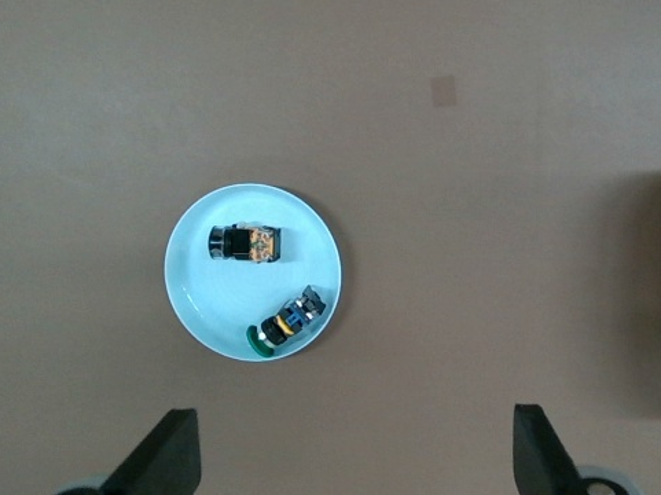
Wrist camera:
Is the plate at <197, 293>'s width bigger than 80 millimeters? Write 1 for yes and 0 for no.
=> 1
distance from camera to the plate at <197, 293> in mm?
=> 568 millimeters.
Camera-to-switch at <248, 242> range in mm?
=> 534 millimeters.
